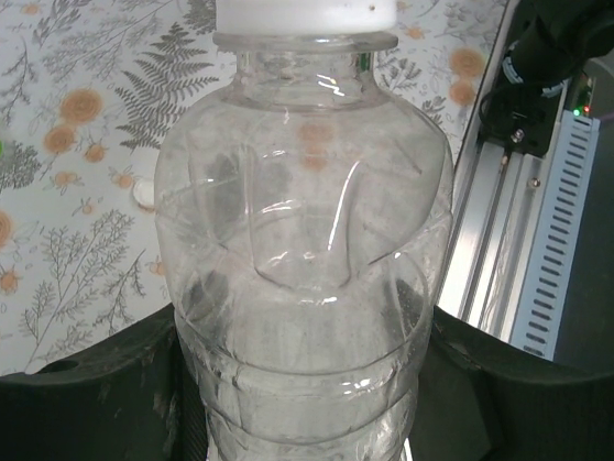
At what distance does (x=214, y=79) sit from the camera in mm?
448

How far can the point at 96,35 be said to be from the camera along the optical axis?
1.501 ft

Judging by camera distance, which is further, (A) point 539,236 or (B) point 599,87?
(B) point 599,87

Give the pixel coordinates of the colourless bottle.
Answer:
(307, 297)

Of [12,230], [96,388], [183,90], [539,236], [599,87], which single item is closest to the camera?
[96,388]

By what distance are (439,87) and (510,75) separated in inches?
2.86

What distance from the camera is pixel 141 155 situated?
417 millimetres

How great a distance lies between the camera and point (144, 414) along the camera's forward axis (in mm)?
75

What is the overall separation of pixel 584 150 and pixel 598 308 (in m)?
0.166

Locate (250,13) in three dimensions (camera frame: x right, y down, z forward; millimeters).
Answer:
(-10, -37, 74)

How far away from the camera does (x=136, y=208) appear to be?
0.400 meters

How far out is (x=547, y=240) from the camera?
1.358 ft

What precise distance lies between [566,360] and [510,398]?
0.384 meters

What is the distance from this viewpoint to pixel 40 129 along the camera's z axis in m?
0.419

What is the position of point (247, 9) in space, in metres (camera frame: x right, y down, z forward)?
(-0.010, -0.038, 0.074)

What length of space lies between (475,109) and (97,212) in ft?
1.293

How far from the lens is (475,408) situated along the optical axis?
73mm

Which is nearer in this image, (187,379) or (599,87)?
(187,379)
